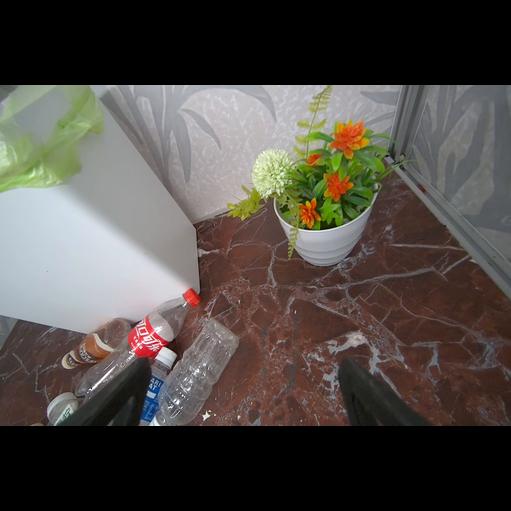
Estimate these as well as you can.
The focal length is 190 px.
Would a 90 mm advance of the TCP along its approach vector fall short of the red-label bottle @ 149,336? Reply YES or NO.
YES
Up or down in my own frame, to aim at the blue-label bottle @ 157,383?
down
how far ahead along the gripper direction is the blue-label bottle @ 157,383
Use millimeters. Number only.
116
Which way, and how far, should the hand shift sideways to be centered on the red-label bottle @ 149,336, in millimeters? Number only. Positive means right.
-151
